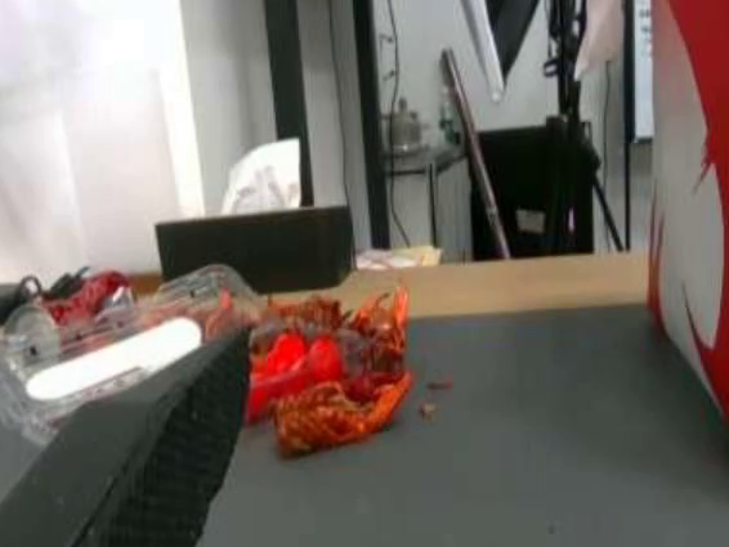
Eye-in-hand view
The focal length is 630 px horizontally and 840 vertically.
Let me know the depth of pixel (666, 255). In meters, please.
The camera is 0.401 meters from pixel (666, 255).
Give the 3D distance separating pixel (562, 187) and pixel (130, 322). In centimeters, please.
Looks like 191.6 centimeters.
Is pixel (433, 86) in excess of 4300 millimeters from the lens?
no
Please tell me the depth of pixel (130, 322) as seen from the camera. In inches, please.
I'd estimate 21.6 inches.
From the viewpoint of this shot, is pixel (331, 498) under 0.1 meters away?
no
